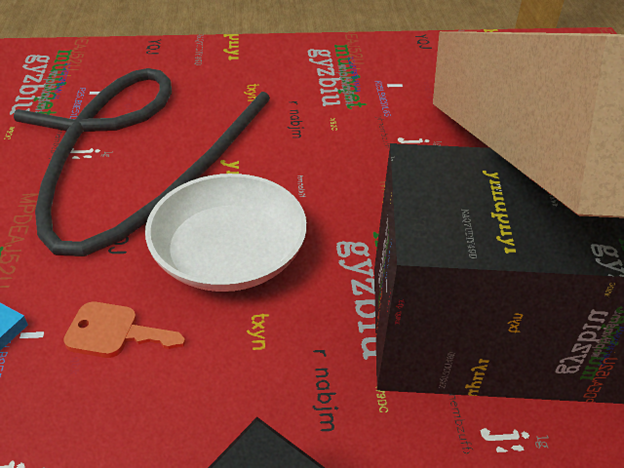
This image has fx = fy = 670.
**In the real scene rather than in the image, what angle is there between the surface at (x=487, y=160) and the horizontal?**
Around 0 degrees.

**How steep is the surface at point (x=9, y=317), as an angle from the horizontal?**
Around 0 degrees.

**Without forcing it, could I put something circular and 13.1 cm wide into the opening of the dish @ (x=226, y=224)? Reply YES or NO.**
NO.

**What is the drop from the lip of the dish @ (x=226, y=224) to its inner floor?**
Around 1.1 cm.

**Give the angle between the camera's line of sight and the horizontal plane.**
Around 44 degrees.

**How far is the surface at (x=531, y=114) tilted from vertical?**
Around 0 degrees.

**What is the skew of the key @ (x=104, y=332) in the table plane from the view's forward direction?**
Around 81 degrees.

